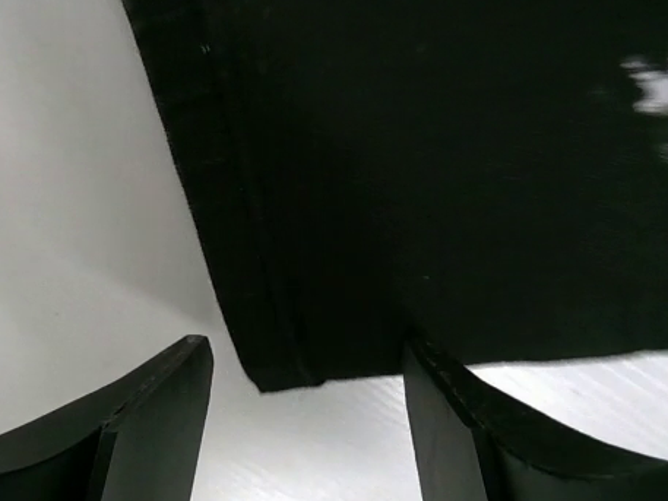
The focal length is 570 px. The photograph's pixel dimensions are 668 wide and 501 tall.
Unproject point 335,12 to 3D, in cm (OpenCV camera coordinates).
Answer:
(0.0, -5.0, 12.3)

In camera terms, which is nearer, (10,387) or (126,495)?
(126,495)

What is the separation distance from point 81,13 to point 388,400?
125 millimetres

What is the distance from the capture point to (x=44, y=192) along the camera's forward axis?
5.84 inches

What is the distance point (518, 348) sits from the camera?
0.15 meters

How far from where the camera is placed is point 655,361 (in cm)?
14.9

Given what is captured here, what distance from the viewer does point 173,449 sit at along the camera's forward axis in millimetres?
114

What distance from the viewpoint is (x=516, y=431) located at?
0.08m

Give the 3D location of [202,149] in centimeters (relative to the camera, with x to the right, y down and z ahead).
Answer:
(-3.1, -2.4, 13.7)

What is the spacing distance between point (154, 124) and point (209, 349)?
0.192 feet

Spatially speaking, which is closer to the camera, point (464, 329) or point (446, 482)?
point (446, 482)

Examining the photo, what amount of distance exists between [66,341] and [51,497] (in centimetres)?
11.0

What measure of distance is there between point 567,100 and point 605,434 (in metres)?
0.10

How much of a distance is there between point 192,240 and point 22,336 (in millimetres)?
64

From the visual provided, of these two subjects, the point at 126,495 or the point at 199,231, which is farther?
the point at 199,231

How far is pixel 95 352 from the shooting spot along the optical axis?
0.17 meters

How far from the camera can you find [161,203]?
14.6 cm

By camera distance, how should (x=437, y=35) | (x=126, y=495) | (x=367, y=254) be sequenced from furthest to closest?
(x=367, y=254), (x=437, y=35), (x=126, y=495)

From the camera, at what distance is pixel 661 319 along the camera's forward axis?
144 millimetres

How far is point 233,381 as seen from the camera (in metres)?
0.17

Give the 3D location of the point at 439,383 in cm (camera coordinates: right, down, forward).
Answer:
(2.0, 2.5, 10.6)

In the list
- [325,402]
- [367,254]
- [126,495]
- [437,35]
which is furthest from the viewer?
[325,402]

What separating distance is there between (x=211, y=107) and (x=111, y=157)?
0.100ft
